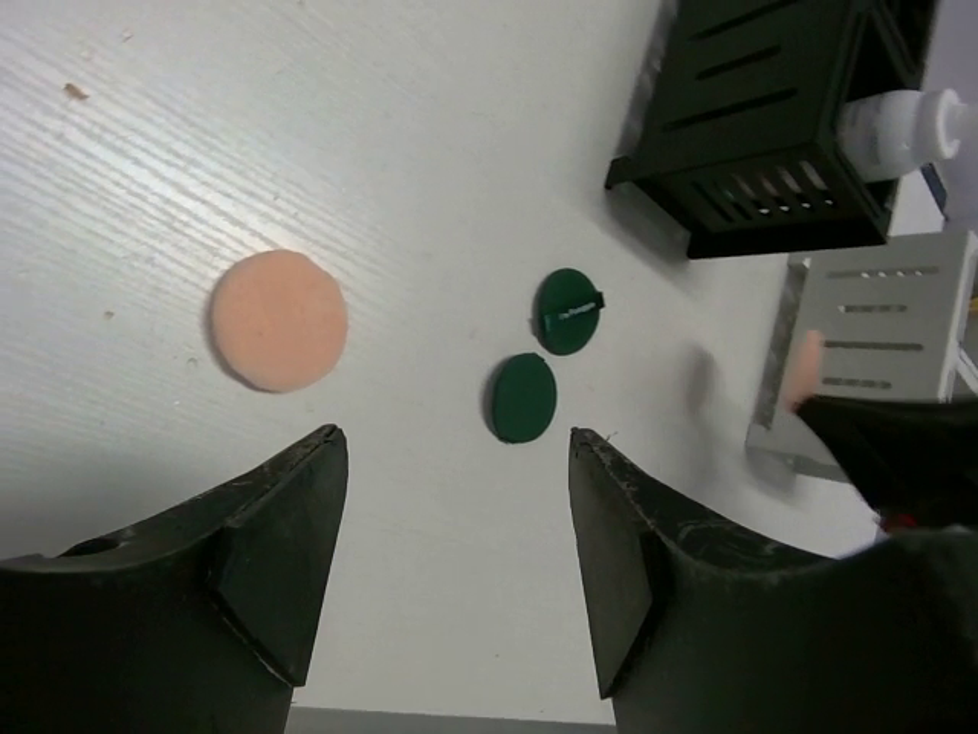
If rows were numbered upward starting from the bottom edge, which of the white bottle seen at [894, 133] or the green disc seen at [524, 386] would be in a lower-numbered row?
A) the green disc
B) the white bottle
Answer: A) the green disc
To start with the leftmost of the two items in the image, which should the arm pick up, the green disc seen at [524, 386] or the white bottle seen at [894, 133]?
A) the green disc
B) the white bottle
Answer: A) the green disc
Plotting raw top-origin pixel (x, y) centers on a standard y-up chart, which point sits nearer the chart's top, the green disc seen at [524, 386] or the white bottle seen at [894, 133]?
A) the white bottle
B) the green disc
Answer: B) the green disc
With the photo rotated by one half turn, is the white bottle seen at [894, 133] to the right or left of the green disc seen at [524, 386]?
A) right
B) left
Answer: B) left
